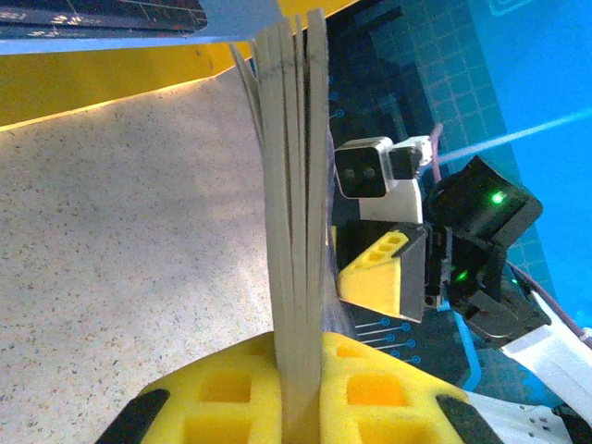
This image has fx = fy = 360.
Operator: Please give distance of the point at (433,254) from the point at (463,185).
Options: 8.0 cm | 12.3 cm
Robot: 8.0 cm
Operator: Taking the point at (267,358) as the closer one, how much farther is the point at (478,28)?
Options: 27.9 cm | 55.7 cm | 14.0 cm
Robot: 55.7 cm
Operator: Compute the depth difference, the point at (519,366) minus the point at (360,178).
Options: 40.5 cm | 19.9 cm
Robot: 40.5 cm
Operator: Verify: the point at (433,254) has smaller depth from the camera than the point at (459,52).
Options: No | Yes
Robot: Yes
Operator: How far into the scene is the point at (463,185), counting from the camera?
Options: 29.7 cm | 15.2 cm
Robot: 29.7 cm
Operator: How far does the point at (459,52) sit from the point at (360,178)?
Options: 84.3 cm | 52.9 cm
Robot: 52.9 cm
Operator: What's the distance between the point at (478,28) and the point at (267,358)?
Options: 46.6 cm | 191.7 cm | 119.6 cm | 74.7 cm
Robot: 74.7 cm
